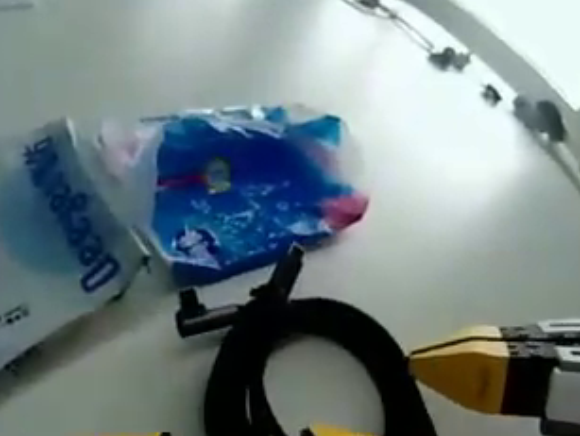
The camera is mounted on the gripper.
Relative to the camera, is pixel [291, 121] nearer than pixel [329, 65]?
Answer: Yes
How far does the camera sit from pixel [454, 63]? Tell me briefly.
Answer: 866 millimetres, roughly.
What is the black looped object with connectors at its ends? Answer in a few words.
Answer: A coiled black cable
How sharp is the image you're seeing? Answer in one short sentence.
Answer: The image is rather blurry, with little fine detail.
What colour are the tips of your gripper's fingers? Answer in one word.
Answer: Yellow
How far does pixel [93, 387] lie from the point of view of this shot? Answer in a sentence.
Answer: Its depth is about 117 millimetres.
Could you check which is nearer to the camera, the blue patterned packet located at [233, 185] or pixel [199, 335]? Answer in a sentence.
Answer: Pixel [199, 335] is in front.
